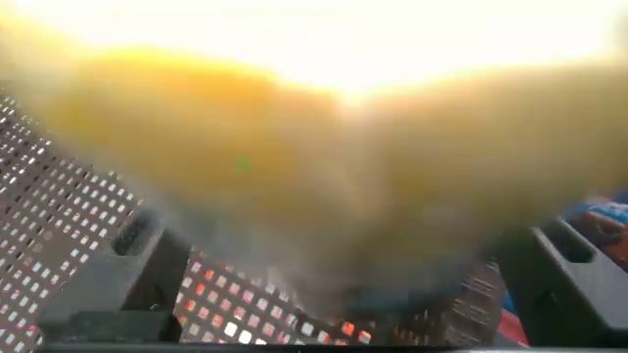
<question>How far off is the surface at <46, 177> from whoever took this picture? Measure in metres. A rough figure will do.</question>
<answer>0.29</answer>
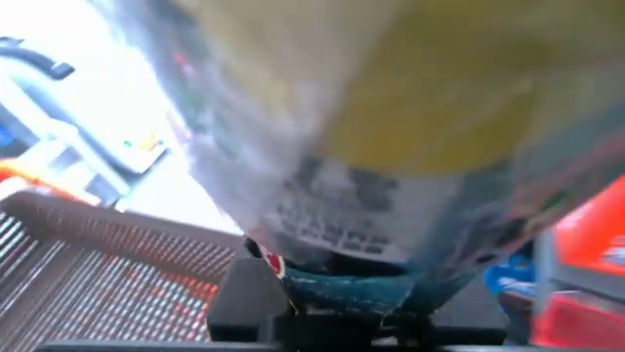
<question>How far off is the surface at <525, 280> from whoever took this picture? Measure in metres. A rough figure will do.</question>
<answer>0.51</answer>
